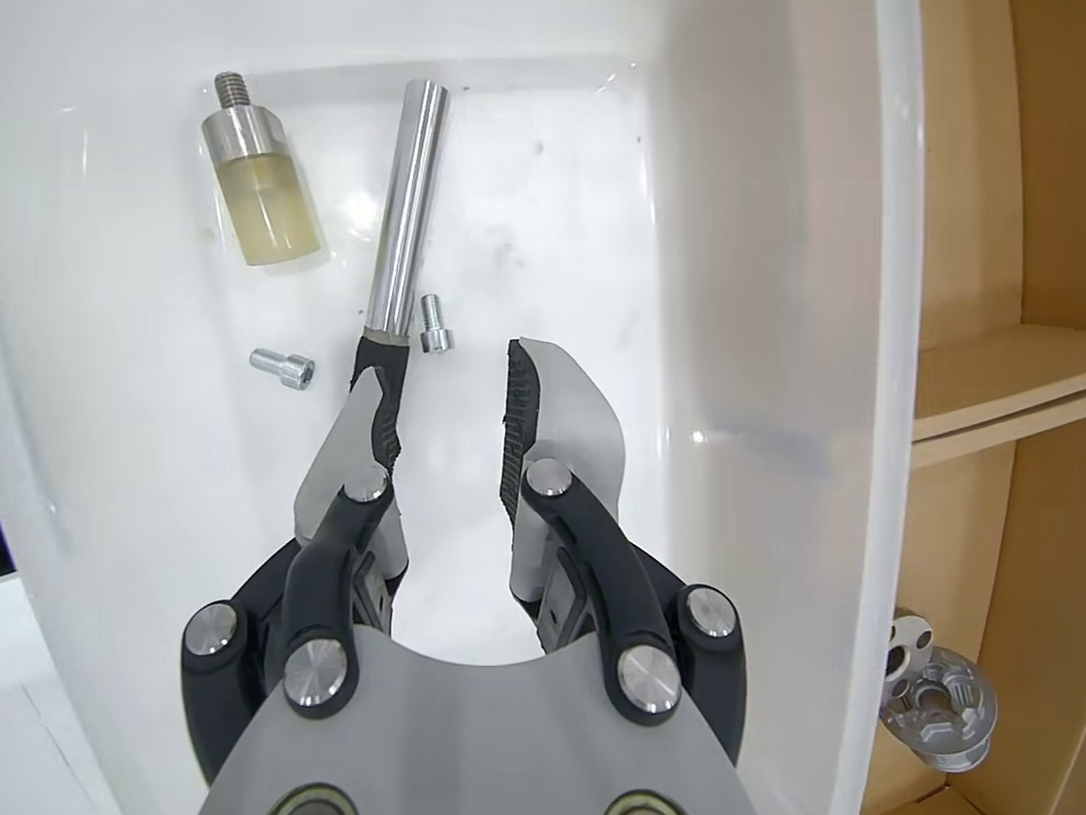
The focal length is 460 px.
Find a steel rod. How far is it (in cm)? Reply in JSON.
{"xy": [409, 207], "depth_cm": 16.6}
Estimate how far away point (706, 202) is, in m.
0.187
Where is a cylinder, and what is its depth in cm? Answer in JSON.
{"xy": [257, 180], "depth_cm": 14.4}
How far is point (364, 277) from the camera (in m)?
0.172
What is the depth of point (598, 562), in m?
0.072
